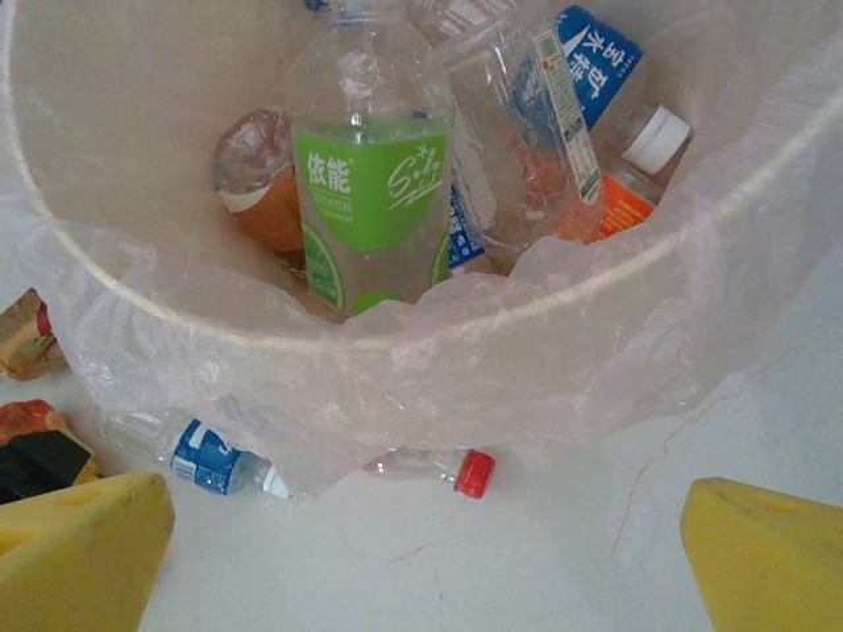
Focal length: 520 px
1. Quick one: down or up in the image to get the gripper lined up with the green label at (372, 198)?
up
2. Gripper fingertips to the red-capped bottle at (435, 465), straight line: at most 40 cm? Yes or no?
yes
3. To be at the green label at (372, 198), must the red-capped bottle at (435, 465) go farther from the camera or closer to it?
closer
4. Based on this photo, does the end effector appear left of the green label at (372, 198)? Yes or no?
no
